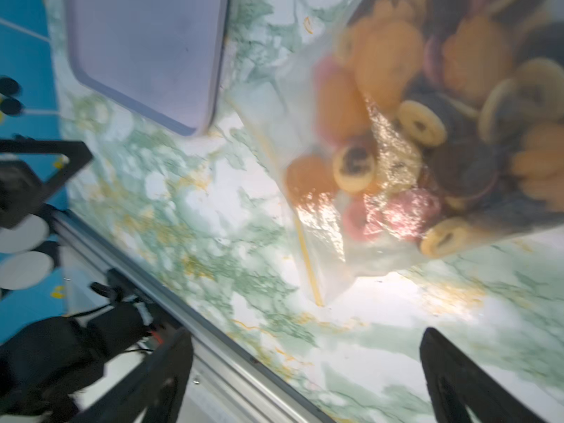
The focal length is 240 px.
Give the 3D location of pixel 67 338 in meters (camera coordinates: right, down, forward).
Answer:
(-0.263, 0.146, 0.315)

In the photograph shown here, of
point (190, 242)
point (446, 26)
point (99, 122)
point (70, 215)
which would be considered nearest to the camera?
point (446, 26)

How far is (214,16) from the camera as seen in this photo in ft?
0.70

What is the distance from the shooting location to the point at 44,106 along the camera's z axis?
1.428ft

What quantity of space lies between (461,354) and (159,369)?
100 mm

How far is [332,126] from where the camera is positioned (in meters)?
0.17

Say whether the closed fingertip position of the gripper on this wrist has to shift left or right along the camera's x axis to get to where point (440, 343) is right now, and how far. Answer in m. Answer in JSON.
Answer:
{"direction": "right", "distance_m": 0.049}

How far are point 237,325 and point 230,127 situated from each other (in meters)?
0.21

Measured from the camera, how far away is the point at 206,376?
345mm

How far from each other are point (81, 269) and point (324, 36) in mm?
598

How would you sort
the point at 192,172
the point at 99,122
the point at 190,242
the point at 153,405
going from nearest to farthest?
the point at 153,405 < the point at 192,172 < the point at 190,242 < the point at 99,122

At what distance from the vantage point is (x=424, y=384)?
18.0cm

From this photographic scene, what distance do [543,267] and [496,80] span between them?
107mm

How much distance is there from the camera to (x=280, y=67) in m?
0.19

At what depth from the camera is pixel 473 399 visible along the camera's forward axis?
0.209ft

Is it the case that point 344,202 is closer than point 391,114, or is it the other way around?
point 391,114

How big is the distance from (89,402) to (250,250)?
44.3cm

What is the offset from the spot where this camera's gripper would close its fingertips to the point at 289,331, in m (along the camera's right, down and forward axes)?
(0.001, 0.065, 0.148)

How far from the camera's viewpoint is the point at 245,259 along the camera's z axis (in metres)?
0.26

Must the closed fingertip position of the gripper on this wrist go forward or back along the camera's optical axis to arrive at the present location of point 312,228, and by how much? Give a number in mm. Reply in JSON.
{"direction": "forward", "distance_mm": 109}

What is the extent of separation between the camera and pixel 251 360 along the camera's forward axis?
289 millimetres

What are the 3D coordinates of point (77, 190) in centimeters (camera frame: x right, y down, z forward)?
(-37.1, -3.6, 45.9)

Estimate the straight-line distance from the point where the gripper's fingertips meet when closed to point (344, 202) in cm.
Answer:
10.8

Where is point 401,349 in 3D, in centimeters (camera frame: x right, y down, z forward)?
(9.7, 10.3, 18.5)

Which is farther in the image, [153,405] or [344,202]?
[344,202]

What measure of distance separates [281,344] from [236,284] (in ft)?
0.25

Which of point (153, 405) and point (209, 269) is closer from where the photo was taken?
point (153, 405)
